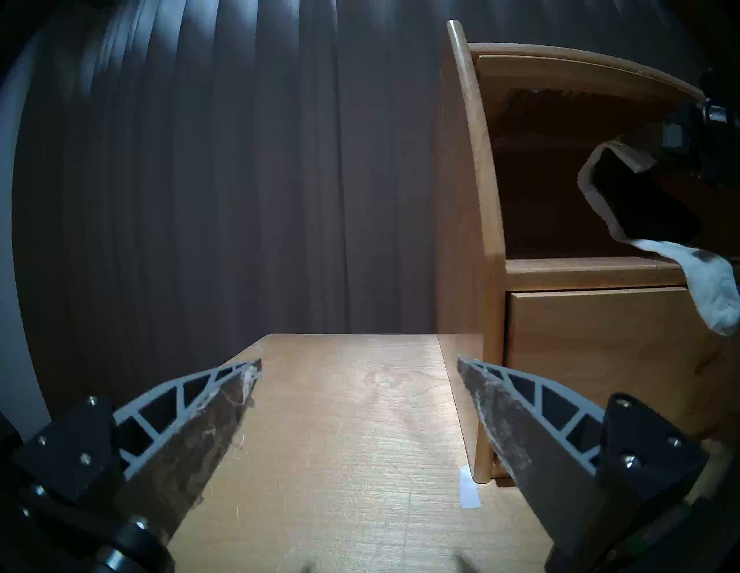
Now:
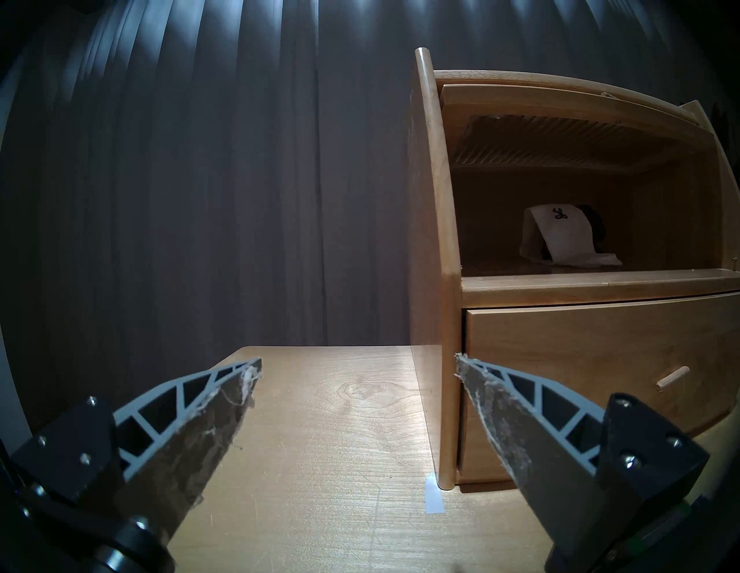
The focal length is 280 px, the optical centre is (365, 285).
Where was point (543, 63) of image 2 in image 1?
[568, 46]
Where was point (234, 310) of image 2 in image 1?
[258, 299]
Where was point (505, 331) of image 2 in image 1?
[552, 316]
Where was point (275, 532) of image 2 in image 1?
[303, 525]
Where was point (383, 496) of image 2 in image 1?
[415, 488]
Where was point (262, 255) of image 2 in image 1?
[285, 244]
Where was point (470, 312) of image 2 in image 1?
[514, 296]
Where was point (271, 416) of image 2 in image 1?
[298, 403]
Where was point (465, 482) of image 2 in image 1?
[502, 475]
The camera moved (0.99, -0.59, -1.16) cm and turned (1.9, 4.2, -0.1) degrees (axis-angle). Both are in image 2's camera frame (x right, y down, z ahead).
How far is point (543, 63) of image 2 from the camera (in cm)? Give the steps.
Same point in image 1: (568, 46)
Lens distortion: too large to triangulate
Estimated depth ≈ 95.1 cm
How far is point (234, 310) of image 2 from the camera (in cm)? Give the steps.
Same point in image 1: (258, 299)
Lens distortion: small
With the camera's turn undone = (258, 299) rotated by (-1.9, -4.2, 0.1) degrees = (233, 309)
Parallax in x = 233 - 234 = -1 px, too small to triangulate
Estimated depth ≈ 112.0 cm
